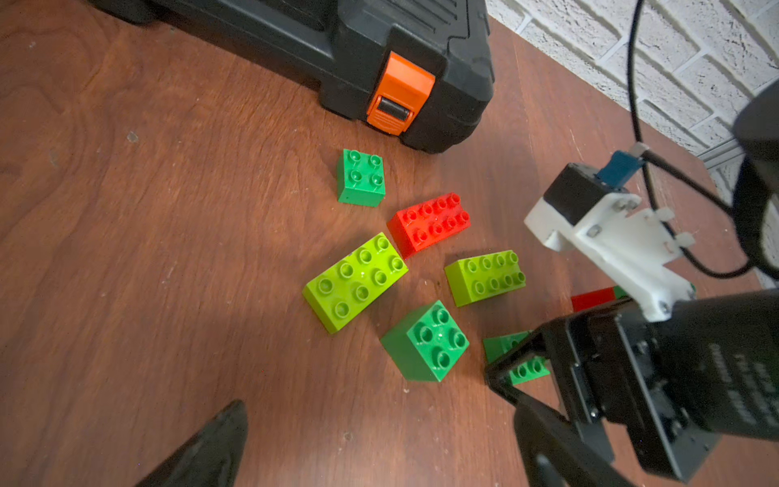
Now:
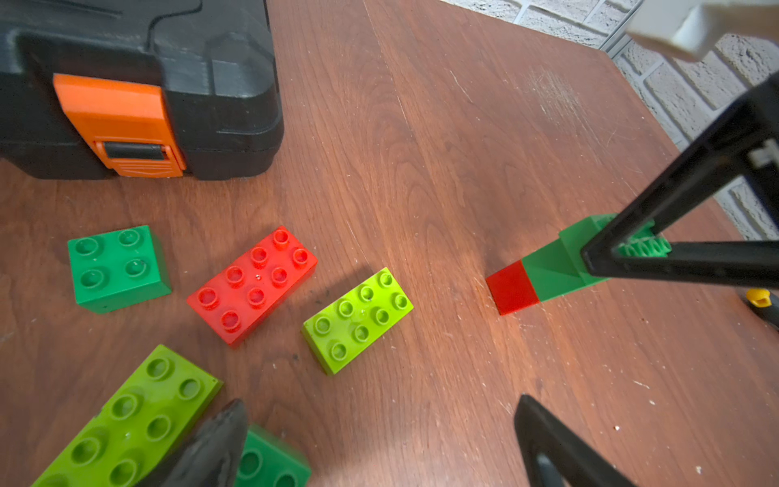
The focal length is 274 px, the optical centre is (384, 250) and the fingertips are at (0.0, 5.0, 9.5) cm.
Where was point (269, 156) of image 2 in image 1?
[453, 143]
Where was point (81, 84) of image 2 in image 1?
[401, 61]
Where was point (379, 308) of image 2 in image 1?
[506, 273]
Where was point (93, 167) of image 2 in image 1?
[360, 109]
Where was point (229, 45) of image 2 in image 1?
[481, 65]
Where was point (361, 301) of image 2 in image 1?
[496, 263]
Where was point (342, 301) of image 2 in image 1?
[484, 258]
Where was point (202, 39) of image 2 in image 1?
[471, 57]
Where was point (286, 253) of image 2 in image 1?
[454, 210]
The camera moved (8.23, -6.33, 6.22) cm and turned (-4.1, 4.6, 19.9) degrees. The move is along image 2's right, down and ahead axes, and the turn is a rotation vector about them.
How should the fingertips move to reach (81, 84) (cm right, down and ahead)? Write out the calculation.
Same point in image 1: (401, 61)
Lens distortion: small
Without the rotation = (401, 61) rotated by (4.1, -4.6, -19.9) degrees = (307, 39)
Shift in x = 307 - 81 = 226 px
Pixels from centre = 307 - 384 = -77 px
Depth = (focal length * move right - pixels from centre * move ahead) / shift = (274 * 8.23 - (-77) * 6.22) / 226 = (2255.02 - (-478.94)) / 226 = 2733.96 / 226 = 12.1 cm
Right of the camera: about -13.4 cm
Down from the camera: about -6.9 cm
From the fingertips = (right, down, depth) - fingertips = (-13.4, -6.9, 12.1) - (0.0, 5.0, 9.5) = (-13.4, -11.9, 2.6) cm
Between the fingers? no
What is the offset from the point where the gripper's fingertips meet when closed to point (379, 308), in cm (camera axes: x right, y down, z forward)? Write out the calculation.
Same point in image 1: (506, 273)
Lens distortion: small
Without the rotation = (506, 273) rotated by (4.1, -4.6, -19.9) degrees = (478, 215)
Shift in x = 478 - 379 = 99 px
Pixels from centre = 478 - 384 = 94 px
Depth = (focal length * move right - pixels from centre * move ahead) / shift = (274 * 8.23 - 94 * 6.22) / 99 = (2255.02 - 584.68) / 99 = 1670.34 / 99 = 16.9 cm
Right of the camera: about -0.3 cm
Down from the camera: about 3.3 cm
From the fingertips = (right, down, depth) - fingertips = (-0.3, 3.3, 16.9) - (0.0, 5.0, 9.5) = (-0.3, -1.7, 7.4) cm
Between the fingers? no
